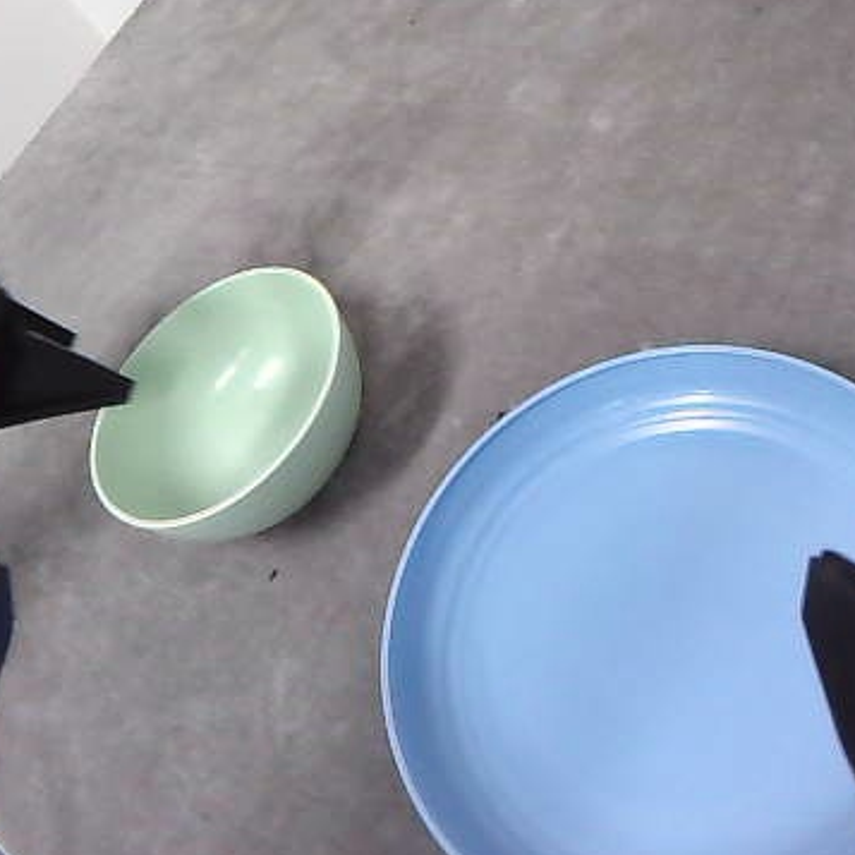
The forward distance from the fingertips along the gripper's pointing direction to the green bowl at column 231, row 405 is 39 centimetres.
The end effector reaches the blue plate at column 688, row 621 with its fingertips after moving 9 centimetres to the right, 15 centimetres down and 20 centimetres forward.
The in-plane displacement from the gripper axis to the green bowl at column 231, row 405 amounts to 9 centimetres to the left and 16 centimetres down.
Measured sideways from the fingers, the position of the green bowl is 9 centimetres to the left.
